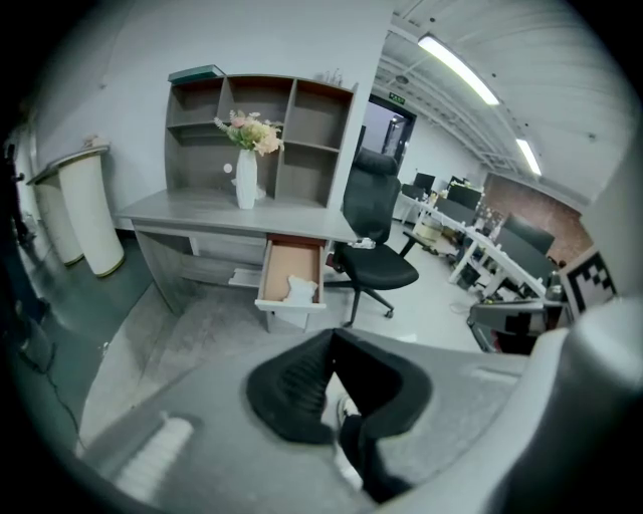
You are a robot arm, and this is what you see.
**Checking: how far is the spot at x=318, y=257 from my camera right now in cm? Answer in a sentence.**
From where the picture was taken, the spot at x=318, y=257 is about 53.9 centimeters away.

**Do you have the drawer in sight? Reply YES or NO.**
YES

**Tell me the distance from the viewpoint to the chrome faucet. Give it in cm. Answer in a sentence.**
This photo doesn't show any chrome faucet.

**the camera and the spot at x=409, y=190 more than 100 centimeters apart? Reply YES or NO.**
YES

